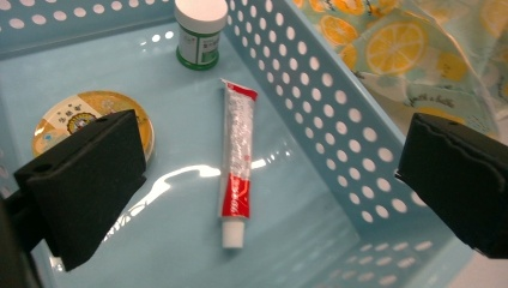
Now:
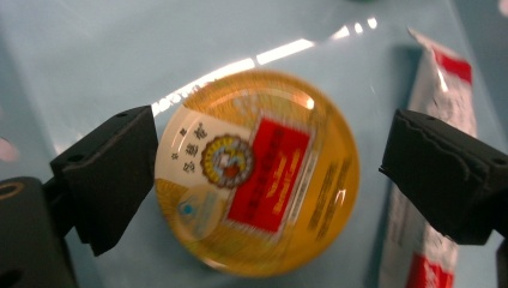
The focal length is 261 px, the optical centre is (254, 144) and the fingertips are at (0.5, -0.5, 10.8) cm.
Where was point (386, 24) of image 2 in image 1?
[214, 79]
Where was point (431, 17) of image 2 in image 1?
[239, 77]
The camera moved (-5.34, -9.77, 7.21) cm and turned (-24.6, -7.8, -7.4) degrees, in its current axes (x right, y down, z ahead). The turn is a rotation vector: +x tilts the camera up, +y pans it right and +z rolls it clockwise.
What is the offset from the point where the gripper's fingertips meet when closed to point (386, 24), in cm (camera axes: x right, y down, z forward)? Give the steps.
Same point in image 1: (214, 79)
Lens distortion: small
Corrected for the turn = (214, 79) rotated by (24.6, 7.8, 7.4) degrees = (264, -66)
Disparity in x = 264 - 386 = -122 px
Pixels from centre = 264 - 254 = 10 px
Depth = (focal length × move right - pixels from centre × move ahead) / disparity = (261 × (-5.34) - 10 × 7.21) / (-122) = (-1393.74 - 72.1) / (-122) = -1465.84 / (-122) = 12.0 cm
Right of the camera = (x - centre x) × depth / focal length = (386 - 254) × 12.0 / 261 = 6.1 cm
Down from the camera = (y - centre y) × depth / focal length = (24 - 144) × 12.0 / 261 = -5.5 cm
Offset = (right, down, depth) - fingertips = (6.1, -5.5, 12.0) - (0.5, -0.5, 10.8) = (5.6, -5.0, 1.2) cm
Between the fingers? no
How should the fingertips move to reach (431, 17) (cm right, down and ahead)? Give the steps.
Same point in image 1: (239, 77)
Lens distortion: small
Corrected for the turn = (239, 77) rotated by (24.6, 7.8, 7.4) degrees = (295, -67)
Disparity in x = 295 - 431 = -136 px
Pixels from centre = 295 - 254 = 41 px
Depth = (focal length × move right - pixels from centre × move ahead) / disparity = (261 × (-5.34) - 41 × 7.21) / (-136) = (-1393.74 - 295.61) / (-136) = -1689.35 / (-136) = 12.4 cm
Right of the camera ≈ 8.6 cm
Down from the camera ≈ -6.1 cm
Offset = (right, down, depth) - fingertips = (8.6, -6.1, 12.4) - (0.5, -0.5, 10.8) = (8.1, -5.6, 1.6) cm
Between the fingers? no
